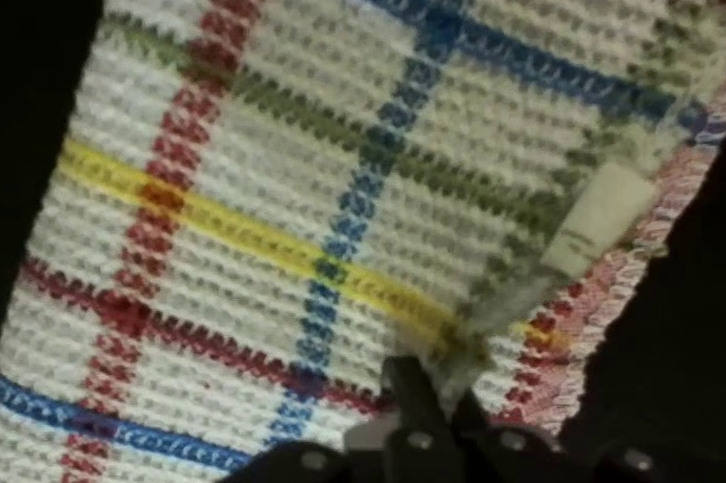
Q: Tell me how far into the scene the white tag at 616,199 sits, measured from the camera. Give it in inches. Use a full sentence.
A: The white tag at 616,199 is at a depth of 7.0 inches.
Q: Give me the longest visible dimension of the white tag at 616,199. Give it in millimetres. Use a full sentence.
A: The longest visible dimension of the white tag at 616,199 is 28 millimetres.
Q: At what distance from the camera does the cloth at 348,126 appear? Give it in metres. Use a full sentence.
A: The estimated depth of the cloth at 348,126 from the camera is 0.168 metres.
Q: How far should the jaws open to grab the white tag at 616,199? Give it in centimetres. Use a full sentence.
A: The real-world width of the white tag at 616,199 is close to 1.3 centimetres.
